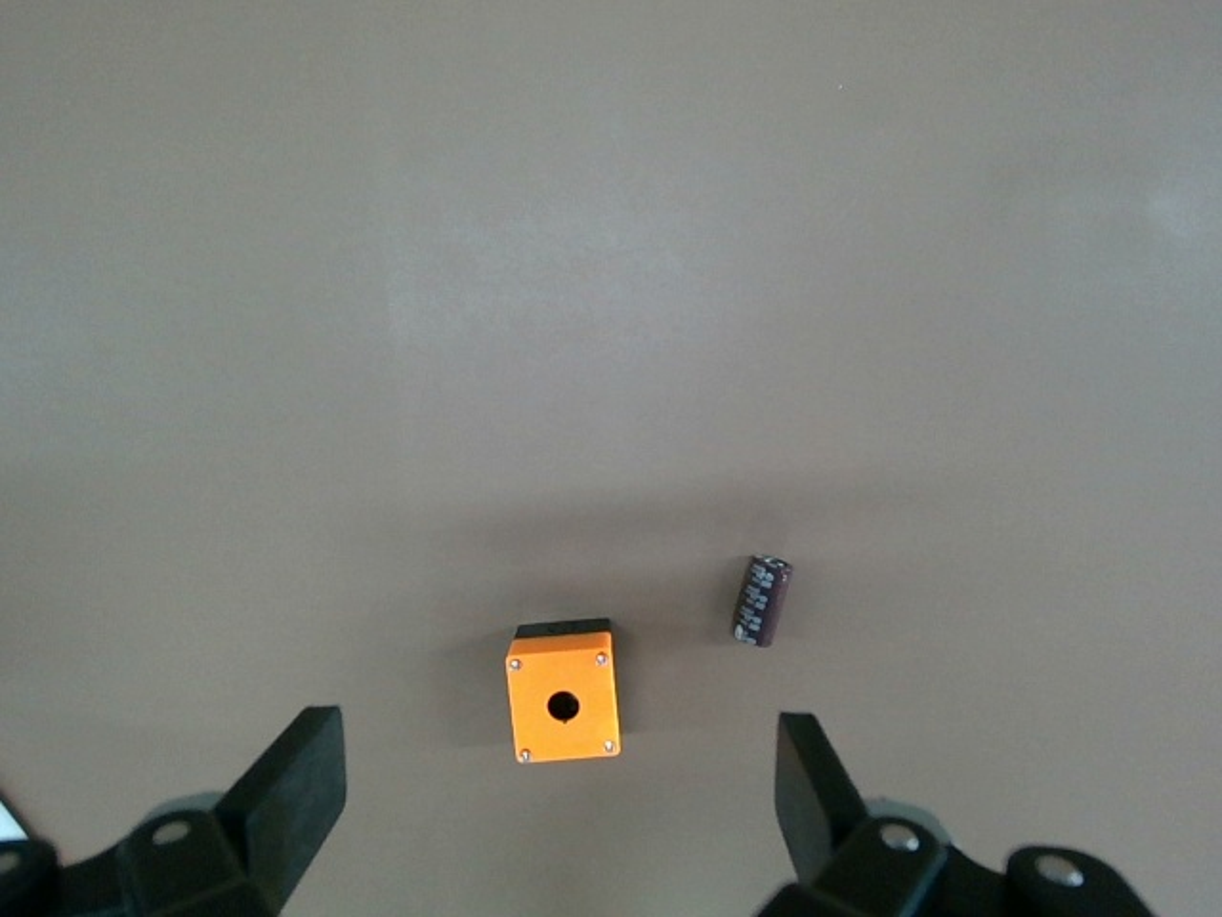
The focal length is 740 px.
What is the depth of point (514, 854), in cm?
58.4
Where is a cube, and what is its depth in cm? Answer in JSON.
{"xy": [566, 700], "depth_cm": 52.1}
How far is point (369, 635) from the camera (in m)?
0.561
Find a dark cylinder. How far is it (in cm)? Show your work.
Location: (764, 600)
Edges: (748, 642), (773, 555)
Span in pixels = sqrt((773 - 748)^2 + (642 - 555)^2) = 91 px
Real span ≈ 6.6 cm
Distance from the camera = focal length * real span / span in pixels = 740 * 6.6 / 91 = 53.7 cm
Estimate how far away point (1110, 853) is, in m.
0.588
